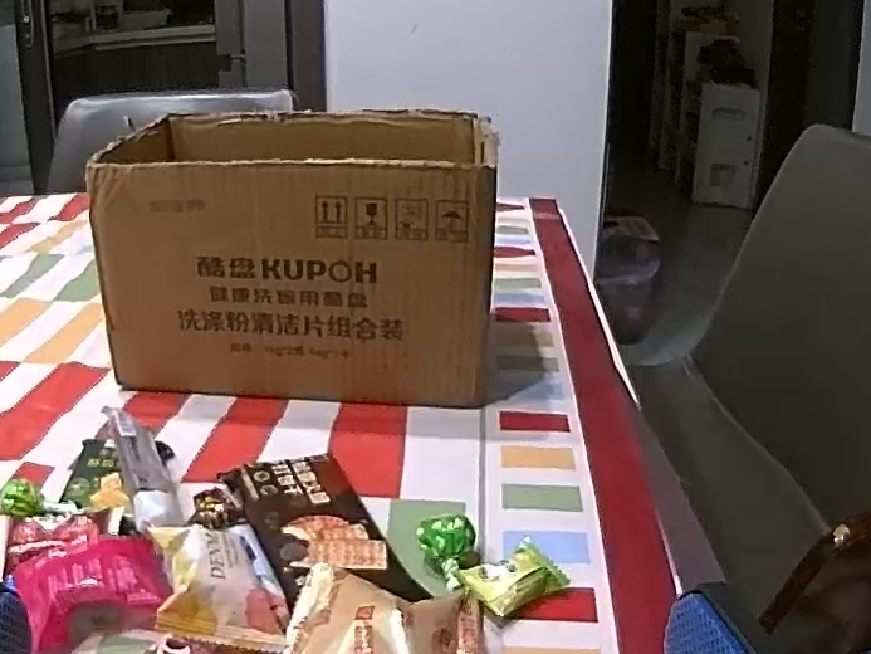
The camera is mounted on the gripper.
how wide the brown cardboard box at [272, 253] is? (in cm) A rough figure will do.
23 cm
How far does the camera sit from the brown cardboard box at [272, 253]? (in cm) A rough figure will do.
42 cm
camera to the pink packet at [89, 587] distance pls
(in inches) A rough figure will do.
11 in
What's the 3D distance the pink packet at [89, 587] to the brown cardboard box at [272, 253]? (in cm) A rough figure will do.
21 cm
